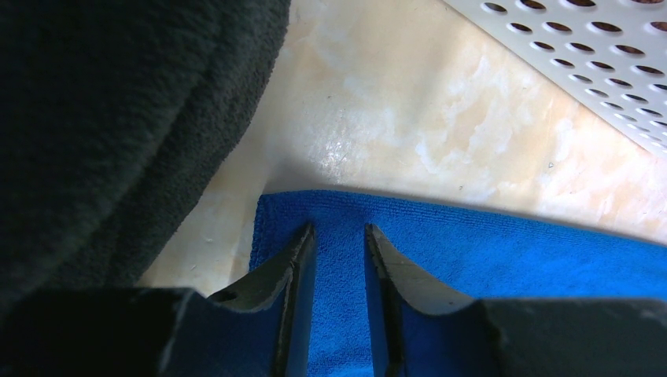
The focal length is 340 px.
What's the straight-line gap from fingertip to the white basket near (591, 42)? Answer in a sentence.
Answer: The separation between the fingertips and the white basket measures 0.11 m.
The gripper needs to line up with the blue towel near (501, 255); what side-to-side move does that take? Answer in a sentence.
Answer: Taken left-right from the claw, the blue towel is located 0.10 m to the right.
